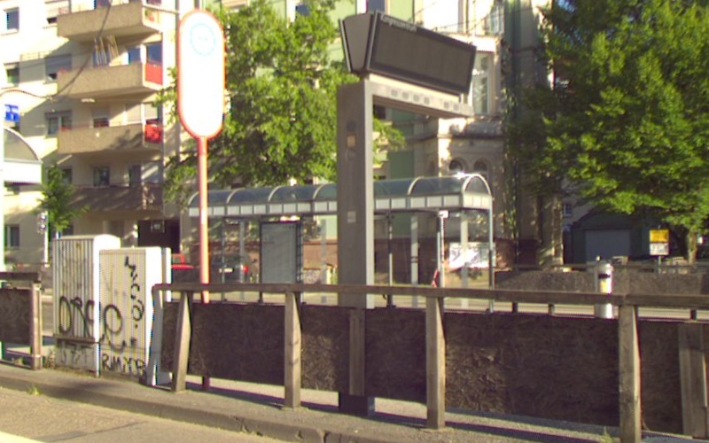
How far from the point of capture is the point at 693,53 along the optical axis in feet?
94.5

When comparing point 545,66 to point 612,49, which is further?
point 545,66

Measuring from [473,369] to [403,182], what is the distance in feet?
98.3

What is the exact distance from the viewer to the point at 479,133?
35232 millimetres

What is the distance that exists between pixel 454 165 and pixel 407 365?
102 ft

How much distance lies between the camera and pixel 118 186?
42.0 metres

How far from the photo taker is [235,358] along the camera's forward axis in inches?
307

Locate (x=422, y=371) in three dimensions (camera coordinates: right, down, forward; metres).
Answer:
(0.50, 1.08, 6.61)

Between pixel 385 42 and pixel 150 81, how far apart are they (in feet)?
114

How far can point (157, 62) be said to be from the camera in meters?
44.9

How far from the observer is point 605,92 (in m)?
30.1

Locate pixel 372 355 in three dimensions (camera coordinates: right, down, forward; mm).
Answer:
(133, 1023, 6952)

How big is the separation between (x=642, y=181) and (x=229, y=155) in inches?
656

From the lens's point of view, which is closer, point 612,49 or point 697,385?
point 697,385

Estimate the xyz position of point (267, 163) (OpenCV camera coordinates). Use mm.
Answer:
(-3291, -2097, 32773)

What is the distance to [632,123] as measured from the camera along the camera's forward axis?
31224 mm

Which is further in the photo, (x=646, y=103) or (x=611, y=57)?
(x=646, y=103)

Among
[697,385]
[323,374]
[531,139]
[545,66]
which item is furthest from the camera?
[545,66]

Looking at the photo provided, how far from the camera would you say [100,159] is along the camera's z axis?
4247cm

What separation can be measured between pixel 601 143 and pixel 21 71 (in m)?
29.2

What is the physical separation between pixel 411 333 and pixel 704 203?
90.2 feet

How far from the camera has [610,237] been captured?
5120 cm

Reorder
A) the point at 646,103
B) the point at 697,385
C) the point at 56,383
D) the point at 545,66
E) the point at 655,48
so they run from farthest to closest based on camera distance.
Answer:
the point at 545,66 > the point at 646,103 > the point at 655,48 > the point at 56,383 > the point at 697,385
